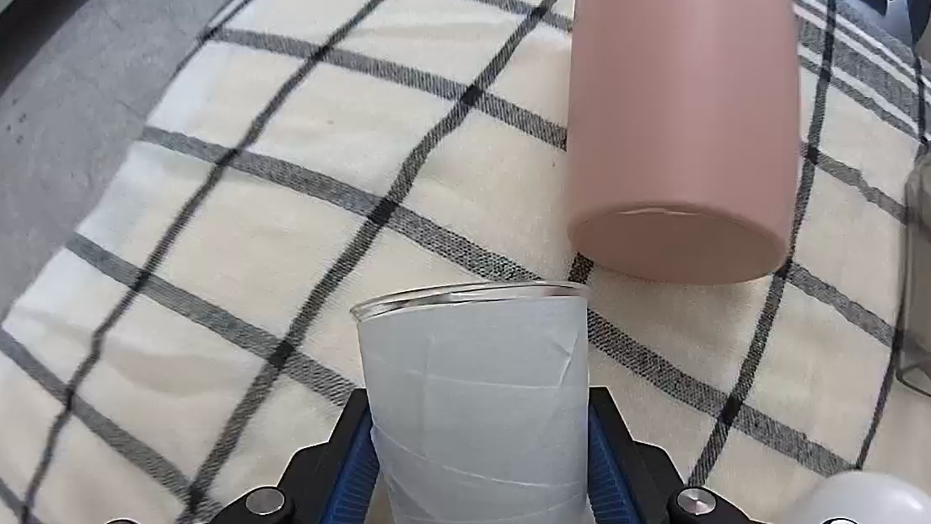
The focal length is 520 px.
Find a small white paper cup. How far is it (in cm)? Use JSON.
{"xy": [473, 374], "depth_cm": 9.1}
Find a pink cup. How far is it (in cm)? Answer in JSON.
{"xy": [684, 69], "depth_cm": 10.6}
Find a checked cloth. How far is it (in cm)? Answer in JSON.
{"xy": [361, 130], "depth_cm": 16.5}
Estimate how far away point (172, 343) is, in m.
0.139
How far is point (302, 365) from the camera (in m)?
0.139
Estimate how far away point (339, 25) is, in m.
0.183
